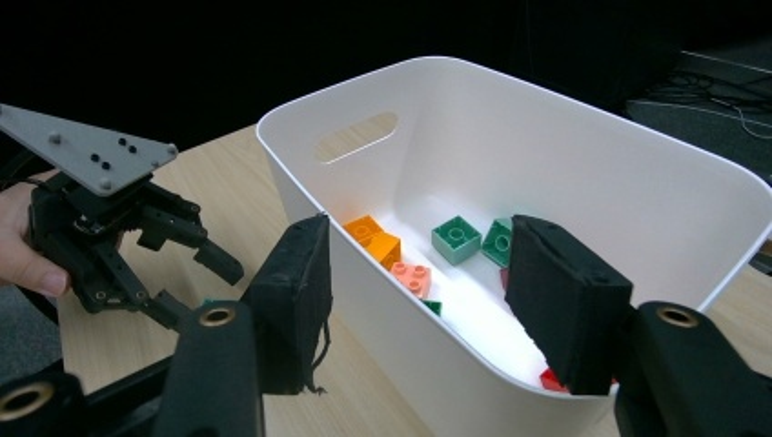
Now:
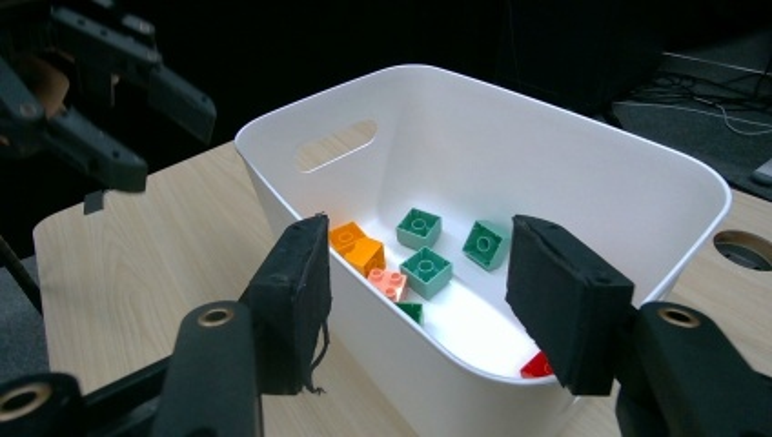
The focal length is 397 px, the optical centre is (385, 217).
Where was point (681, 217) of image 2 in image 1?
[719, 223]
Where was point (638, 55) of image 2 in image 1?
[655, 54]
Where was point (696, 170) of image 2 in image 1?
[736, 174]
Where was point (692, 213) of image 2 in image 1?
[732, 220]
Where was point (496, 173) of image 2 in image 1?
[518, 171]
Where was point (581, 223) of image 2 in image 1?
[607, 224]
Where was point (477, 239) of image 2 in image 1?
[496, 237]
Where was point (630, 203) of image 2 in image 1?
[662, 206]
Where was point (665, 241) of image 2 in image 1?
[699, 247]
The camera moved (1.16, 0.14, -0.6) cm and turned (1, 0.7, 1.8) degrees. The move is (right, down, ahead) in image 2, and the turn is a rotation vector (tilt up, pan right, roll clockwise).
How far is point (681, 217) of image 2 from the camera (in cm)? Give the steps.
In image 1: (719, 223)
Lens distortion: small
Corrected for the turn = (719, 223) rotated by (-1, -0.7, -1.8) degrees = (711, 220)
Shift in x = 711 - 681 = 30 px
Pixels from centre = 711 - 385 = 326 px
Depth = (focal length · move right - pixels from centre · move ahead) / shift = (397 · 1.16 - 326 · (-0.6)) / 30 = (460.52 - (-195.6)) / 30 = 656.12 / 30 = 21.9 cm
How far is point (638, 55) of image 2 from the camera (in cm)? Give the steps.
In image 1: (655, 54)
Lens distortion: small
Corrected for the turn = (655, 54) rotated by (-1, -0.7, -1.8) degrees = (641, 55)
Shift in x = 641 - 638 = 3 px, too small to triangulate
Depth ≈ 168.6 cm
